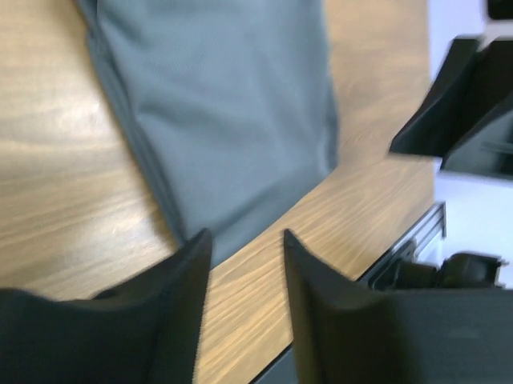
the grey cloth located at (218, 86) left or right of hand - left
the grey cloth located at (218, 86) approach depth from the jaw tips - 13 cm
